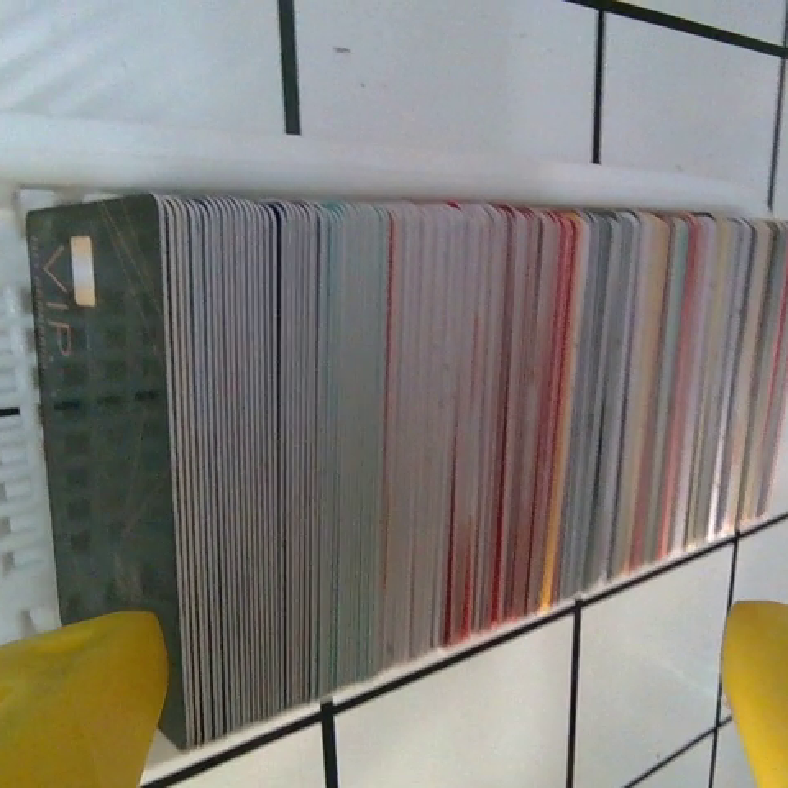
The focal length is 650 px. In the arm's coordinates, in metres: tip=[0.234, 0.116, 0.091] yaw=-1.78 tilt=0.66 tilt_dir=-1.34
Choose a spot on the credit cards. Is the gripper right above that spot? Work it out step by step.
Credit cards: at (426, 444)
Spot straight below the gripper: (362, 581)
Error right in the image ≈ 0.014 m
Error up in the image ≈ 0.022 m
Image right, in the arm's axes = (cos(yaw), sin(yaw)) = (cos(-1.78), sin(-1.78)) = (-0.208, -0.978)
Image up, in the arm's axes = (-sin(yaw), cos(yaw)) = (0.978, -0.208)
Move = error right · image right + error up · image up = 0.014 · (-0.208, -0.978) + 0.022 · (0.978, -0.208) = (0.019, -0.018) m
Goal = tip + move = (0.234, 0.116) + (0.019, -0.018) = (0.253, 0.098) m
Distance to move = √(0.019² + (-0.018)²) = 0.026 m
Lined up (within 0.02 m)? 0.026 ≥ 0.02, so no
